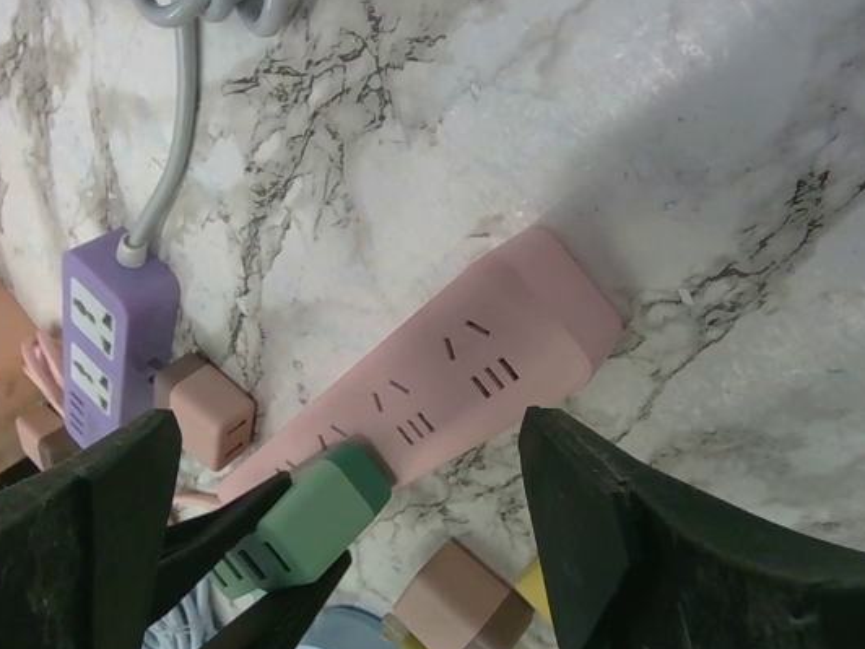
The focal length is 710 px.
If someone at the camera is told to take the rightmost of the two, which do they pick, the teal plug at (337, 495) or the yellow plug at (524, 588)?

the yellow plug

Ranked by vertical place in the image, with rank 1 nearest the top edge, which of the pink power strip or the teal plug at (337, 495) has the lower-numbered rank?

the pink power strip

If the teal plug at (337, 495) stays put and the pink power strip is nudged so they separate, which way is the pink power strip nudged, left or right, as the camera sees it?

right

